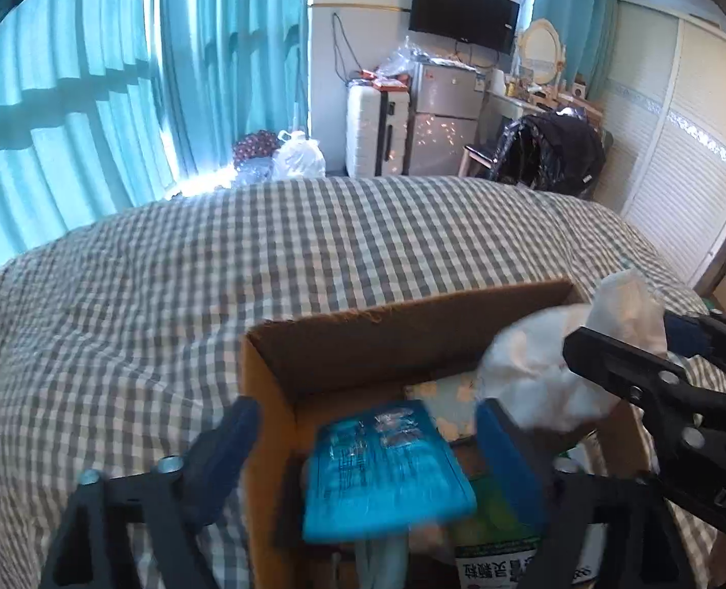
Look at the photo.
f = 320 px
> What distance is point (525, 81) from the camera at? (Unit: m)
1.519 metres
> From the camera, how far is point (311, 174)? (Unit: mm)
1357 millimetres
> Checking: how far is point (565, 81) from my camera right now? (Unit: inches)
60.9 inches
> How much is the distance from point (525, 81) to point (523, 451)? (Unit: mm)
2304 millimetres
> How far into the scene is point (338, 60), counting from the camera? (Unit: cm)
147.9 centimetres
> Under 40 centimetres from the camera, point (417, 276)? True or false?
True
